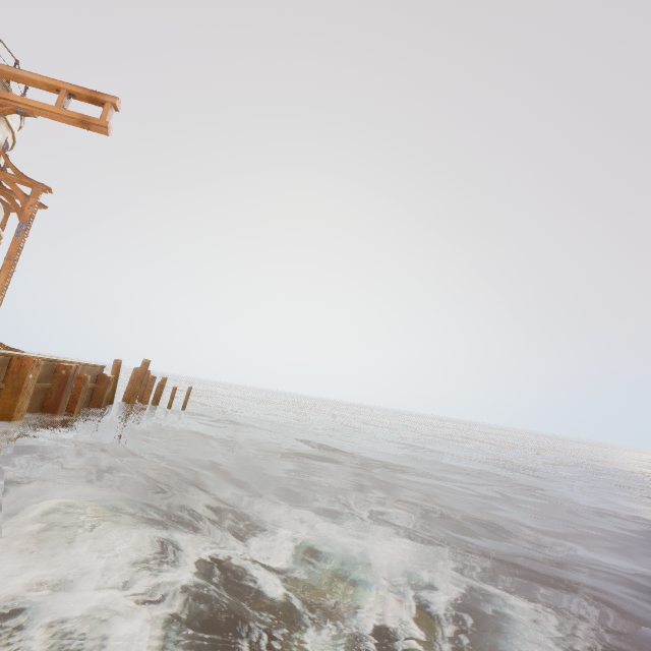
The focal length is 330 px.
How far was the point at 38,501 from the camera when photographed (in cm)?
573

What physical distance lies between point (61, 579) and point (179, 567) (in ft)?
5.47

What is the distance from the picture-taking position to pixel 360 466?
13.5m

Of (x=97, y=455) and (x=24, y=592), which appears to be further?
(x=97, y=455)

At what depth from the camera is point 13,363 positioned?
23.0ft

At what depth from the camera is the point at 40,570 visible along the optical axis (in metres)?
3.07

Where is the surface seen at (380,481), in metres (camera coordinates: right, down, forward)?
(1.94, 5.45, 11.37)

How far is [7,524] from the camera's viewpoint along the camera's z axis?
191 inches

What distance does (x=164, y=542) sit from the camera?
5035 mm

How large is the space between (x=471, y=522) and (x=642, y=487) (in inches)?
861

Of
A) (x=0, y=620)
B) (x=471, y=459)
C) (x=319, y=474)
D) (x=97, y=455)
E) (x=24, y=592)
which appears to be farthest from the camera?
(x=471, y=459)

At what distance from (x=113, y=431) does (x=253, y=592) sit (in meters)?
11.3

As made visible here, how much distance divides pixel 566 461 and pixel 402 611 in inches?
1509

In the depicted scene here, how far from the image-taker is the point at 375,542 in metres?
6.26

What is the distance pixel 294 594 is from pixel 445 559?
149 inches

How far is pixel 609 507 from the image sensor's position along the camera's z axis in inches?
521

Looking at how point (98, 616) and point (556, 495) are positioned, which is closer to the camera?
point (98, 616)

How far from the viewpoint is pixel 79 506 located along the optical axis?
19.1 feet

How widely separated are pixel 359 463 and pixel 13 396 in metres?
11.8

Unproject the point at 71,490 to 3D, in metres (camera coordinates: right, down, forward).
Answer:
(-5.02, 3.27, 6.44)

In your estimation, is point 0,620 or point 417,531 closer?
point 0,620

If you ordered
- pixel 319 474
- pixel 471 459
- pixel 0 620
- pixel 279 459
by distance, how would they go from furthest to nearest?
pixel 471 459 > pixel 279 459 > pixel 319 474 > pixel 0 620

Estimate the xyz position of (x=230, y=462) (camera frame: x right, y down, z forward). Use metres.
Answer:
(-3.14, 4.51, 10.73)
